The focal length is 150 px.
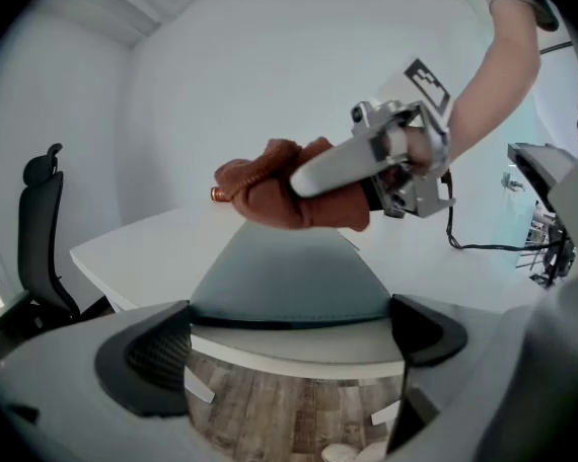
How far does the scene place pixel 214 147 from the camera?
25.18 inches

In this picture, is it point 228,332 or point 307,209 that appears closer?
point 228,332

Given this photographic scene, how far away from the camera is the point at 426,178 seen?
0.365 feet

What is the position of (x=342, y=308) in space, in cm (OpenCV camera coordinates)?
(3.7, 5.5, 9.7)

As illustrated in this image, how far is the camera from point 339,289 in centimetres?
12.5

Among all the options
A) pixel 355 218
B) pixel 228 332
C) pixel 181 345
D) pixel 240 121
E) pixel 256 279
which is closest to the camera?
pixel 181 345

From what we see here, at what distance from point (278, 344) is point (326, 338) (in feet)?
0.102

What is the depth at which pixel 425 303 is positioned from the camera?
68mm

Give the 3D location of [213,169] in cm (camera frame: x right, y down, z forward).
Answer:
(-37.0, -30.0, 67.7)

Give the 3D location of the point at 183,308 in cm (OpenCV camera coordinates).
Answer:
(-6.1, 4.5, 7.3)

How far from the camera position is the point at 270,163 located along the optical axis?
0.110 meters

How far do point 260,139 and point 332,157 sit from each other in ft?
2.078

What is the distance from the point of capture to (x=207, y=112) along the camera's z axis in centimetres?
58.4

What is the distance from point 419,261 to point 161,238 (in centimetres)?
41.0

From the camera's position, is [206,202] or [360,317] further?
[206,202]

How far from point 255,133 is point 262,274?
67.9 cm

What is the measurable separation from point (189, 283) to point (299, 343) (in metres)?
0.118

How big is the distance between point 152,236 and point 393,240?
0.439 m

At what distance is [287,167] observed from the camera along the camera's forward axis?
0.390ft

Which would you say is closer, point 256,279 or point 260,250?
point 256,279

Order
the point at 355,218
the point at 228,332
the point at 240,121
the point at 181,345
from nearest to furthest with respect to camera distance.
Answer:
1. the point at 181,345
2. the point at 228,332
3. the point at 355,218
4. the point at 240,121

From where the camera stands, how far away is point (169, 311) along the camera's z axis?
0.212ft

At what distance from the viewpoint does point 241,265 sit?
133mm
